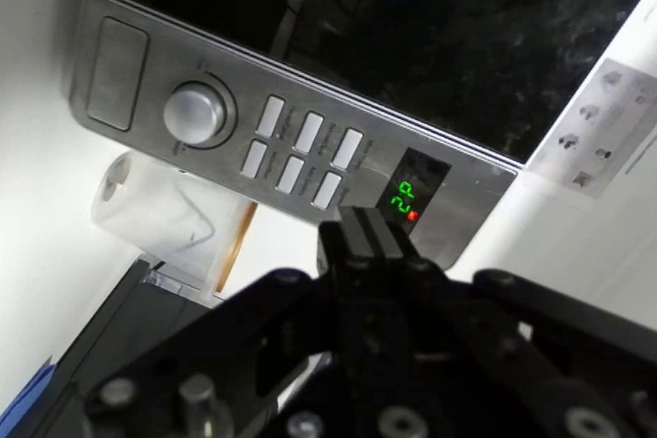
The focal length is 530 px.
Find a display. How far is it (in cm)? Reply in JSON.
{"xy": [421, 179], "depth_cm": 26.7}
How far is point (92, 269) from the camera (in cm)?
52.8
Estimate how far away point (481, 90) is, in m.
0.242
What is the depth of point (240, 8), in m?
0.251
